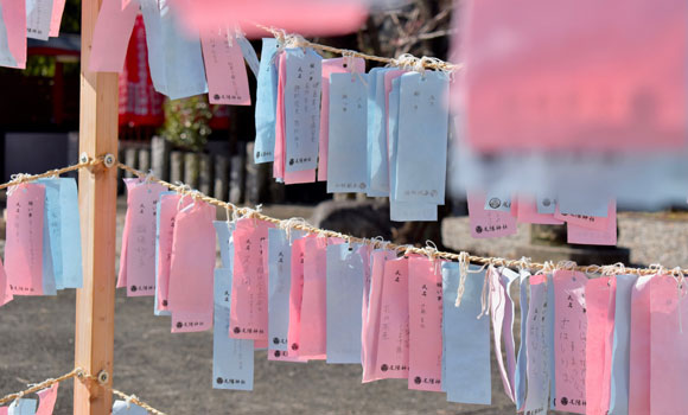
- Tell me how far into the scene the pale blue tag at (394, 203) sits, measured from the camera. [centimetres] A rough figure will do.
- Around 175 centimetres.
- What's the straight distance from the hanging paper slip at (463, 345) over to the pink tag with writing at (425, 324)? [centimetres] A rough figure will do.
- Straight line: 6 centimetres.
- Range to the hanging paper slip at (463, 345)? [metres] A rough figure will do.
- Roughly 1.80 metres from the viewpoint.
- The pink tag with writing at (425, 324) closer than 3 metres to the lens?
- Yes
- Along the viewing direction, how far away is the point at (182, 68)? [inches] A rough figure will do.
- Depth: 73 inches.
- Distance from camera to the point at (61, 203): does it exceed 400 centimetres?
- No
